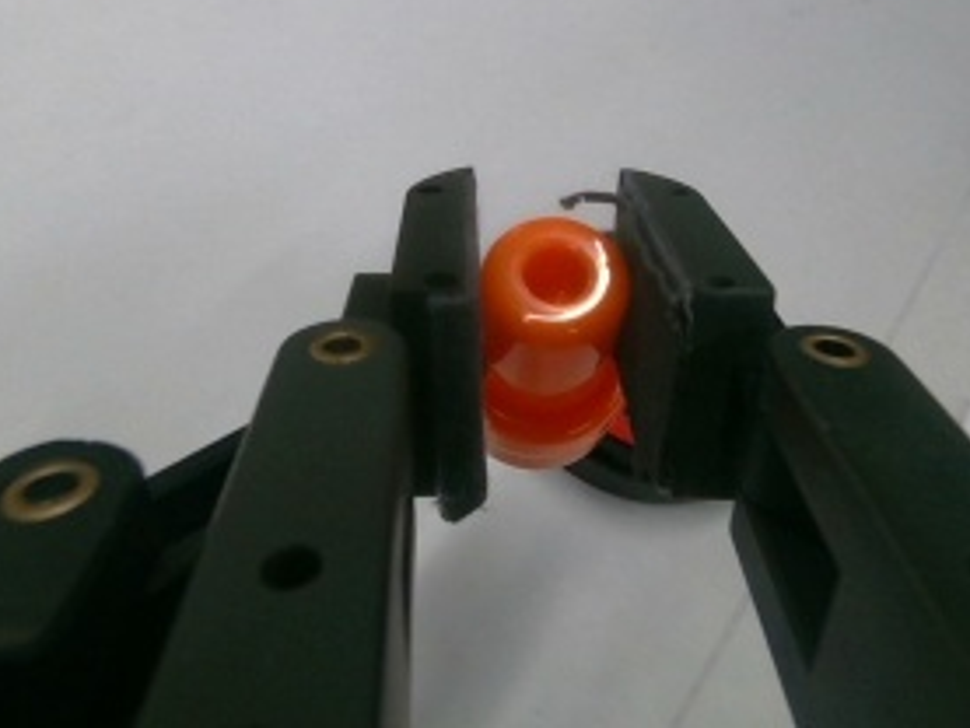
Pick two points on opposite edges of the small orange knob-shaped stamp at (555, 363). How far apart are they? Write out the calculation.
Physical size ~ 3.6 cm
Opposite edges: (555, 218), (555, 467)
Apparent size = 467 - 218 = 249 px
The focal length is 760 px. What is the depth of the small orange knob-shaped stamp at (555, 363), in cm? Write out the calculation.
Distance from the camera = focal length * physical size / apparent size = 760 * 3.6 / 249 = 11.0 cm
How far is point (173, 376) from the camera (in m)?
0.16
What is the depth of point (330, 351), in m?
0.08
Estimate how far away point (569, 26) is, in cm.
26.5
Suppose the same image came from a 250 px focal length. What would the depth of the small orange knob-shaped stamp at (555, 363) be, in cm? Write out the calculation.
Distance from the camera = focal length * physical size / apparent size = 250 * 3.6 / 249 = 3.6 cm
